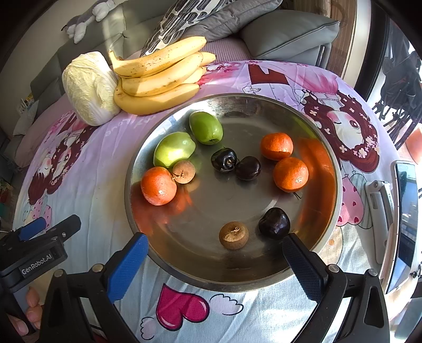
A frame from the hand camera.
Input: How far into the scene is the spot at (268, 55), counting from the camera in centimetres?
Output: 31.9
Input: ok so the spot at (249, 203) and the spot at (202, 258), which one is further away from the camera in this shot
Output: spot at (249, 203)
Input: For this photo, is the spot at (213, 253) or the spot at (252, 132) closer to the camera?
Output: spot at (213, 253)
